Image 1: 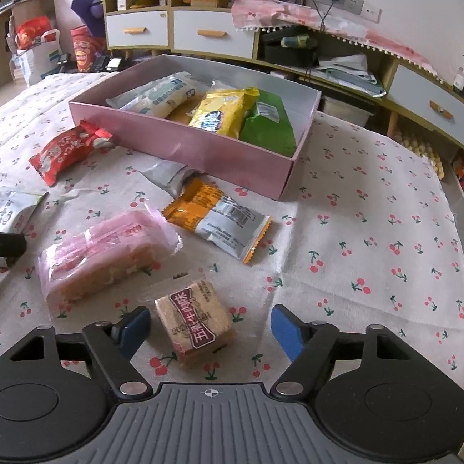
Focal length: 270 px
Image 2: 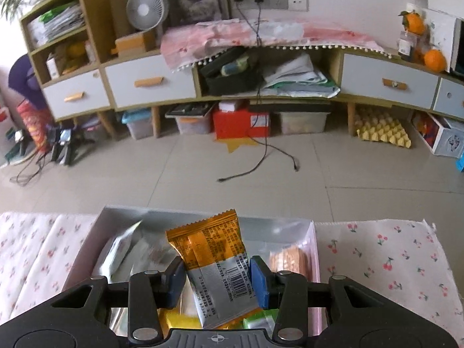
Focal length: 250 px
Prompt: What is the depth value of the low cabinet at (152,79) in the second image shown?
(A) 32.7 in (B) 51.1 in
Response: A

